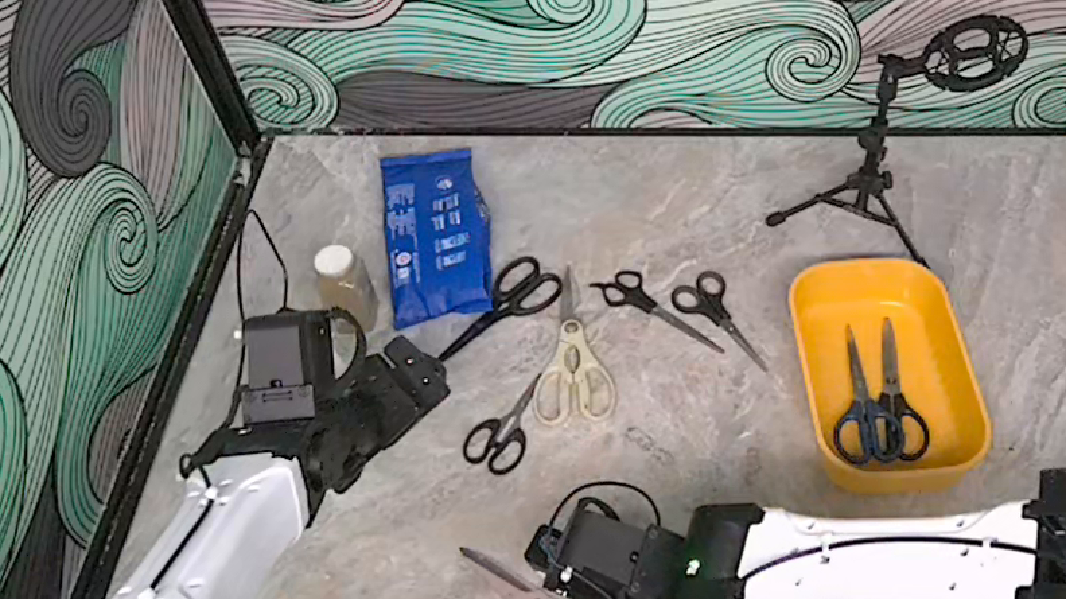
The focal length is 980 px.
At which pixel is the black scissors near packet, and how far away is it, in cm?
(520, 288), 107.9 cm
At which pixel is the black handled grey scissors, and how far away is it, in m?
(501, 444), 0.959 m
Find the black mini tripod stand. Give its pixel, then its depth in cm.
(958, 54), 95.3 cm
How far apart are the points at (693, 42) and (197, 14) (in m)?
0.571
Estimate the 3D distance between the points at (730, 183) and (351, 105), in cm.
49.7
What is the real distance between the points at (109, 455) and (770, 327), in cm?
68.7
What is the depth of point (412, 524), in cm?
91.4
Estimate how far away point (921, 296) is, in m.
1.024
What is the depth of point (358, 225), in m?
1.147
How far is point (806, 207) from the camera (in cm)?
113.7
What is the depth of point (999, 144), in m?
1.238
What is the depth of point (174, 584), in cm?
48.5
